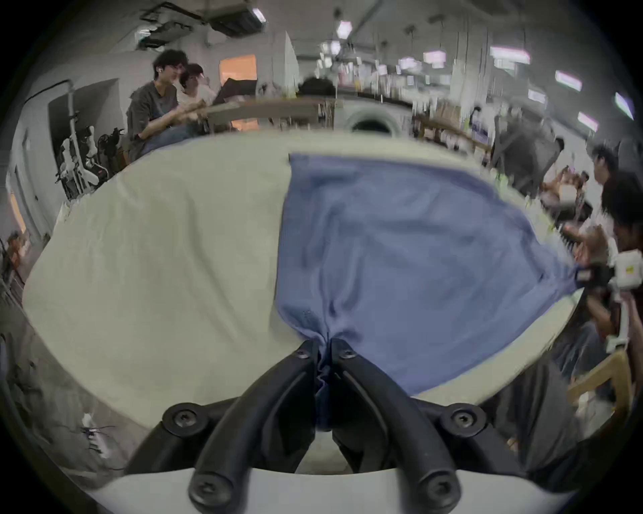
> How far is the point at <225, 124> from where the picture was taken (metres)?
Roughly 1.003 metres.
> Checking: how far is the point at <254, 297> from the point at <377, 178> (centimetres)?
Close to 29.1 centimetres.
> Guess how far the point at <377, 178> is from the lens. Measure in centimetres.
Approximately 32.2 centimetres.
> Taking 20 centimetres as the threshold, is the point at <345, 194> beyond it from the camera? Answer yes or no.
Yes
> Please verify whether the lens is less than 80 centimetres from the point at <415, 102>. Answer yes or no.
No
